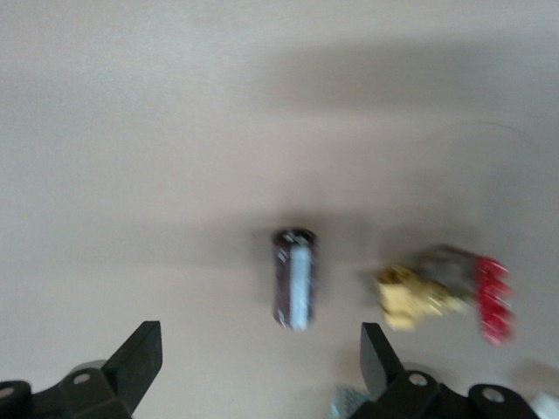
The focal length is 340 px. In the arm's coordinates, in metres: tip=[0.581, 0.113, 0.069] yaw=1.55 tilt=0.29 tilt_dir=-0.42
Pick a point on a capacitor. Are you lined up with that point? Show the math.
Capacitor: at (295, 277)
Where the gripper would land: (276, 279)
Error right in the picture ≈ 0.013 m
Error up in the picture ≈ 0.004 m
Picture right, in the arm's axes = (cos(yaw), sin(yaw)) = (cos(1.55), sin(1.55)) = (0.021, 1.000)
Picture up, in the arm's axes = (-sin(yaw), cos(yaw)) = (-1.000, 0.021)
Move = error right * picture right + error up * picture up = 0.013 * (0.021, 1.000) + 0.004 * (-1.000, 0.021) = (-0.004, 0.013) m
Goal = tip + move = (0.581, 0.113) + (-0.004, 0.013) = (0.577, 0.126) m
Distance to move = sqrt((-0.004)^2 + 0.013^2) = 0.014 m
Lined up (within 0.02 m)? 0.014 < 0.02, so yes
